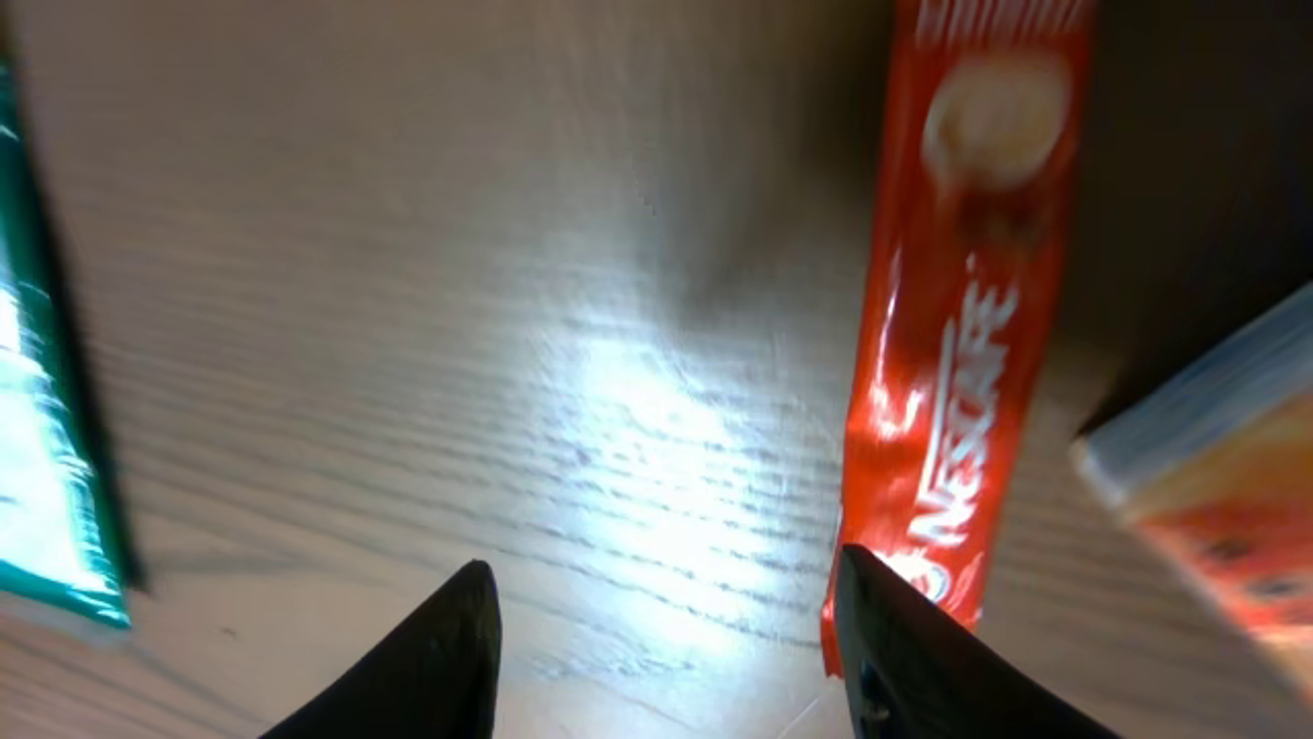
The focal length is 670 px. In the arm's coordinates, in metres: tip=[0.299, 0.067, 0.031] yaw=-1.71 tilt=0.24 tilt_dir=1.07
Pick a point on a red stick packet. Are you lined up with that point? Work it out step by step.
Red stick packet: at (991, 54)
Going straight down, the gripper lands at: (702, 460)
Offset right in the picture ≈ 0.042 m
Offset up in the picture ≈ 0.075 m
Picture right, in the arm's axes = (cos(yaw), sin(yaw)) = (cos(-1.71), sin(-1.71)) = (-0.139, -0.990)
Picture up, in the arm's axes = (-sin(yaw), cos(yaw)) = (0.990, -0.139)
Move = offset right × picture right + offset up × picture up = 0.042 × (-0.139, -0.990) + 0.075 × (0.990, -0.139) = (0.068, -0.052) m
New position = tip + move = (0.299, 0.067) + (0.068, -0.052) = (0.367, 0.015) m
Length of the move = √(0.068² + (-0.052)²) = 0.086 m
Lined up (within 0.02 m)? 0.086 ≥ 0.02, so no
